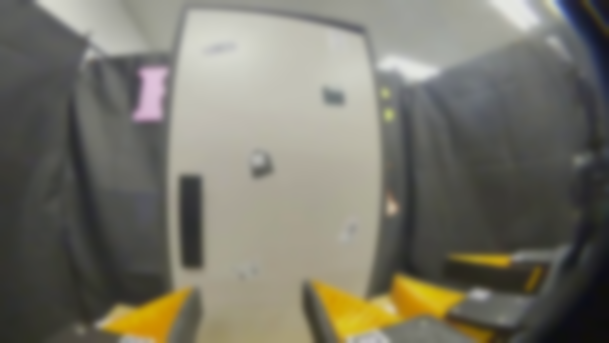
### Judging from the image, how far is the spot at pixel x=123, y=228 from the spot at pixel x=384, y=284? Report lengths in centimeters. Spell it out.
One hundred twenty-six centimetres

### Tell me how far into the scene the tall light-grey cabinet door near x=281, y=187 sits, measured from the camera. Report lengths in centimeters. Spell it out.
Thirty-eight centimetres

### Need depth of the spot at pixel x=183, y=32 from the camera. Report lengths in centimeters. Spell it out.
Thirty-three centimetres

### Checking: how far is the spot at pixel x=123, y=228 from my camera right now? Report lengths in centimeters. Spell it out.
Seventy-nine centimetres

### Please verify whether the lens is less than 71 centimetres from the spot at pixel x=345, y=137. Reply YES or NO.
YES

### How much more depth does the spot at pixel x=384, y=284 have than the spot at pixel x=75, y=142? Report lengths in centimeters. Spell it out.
Thirty-three centimetres

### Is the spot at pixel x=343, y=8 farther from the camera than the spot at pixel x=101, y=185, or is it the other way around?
The spot at pixel x=343, y=8

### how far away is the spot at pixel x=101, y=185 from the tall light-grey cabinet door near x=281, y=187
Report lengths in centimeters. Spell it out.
Ninety-two centimetres

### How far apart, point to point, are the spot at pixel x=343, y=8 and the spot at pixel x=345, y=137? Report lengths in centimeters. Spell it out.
Two hundred thirty-two centimetres

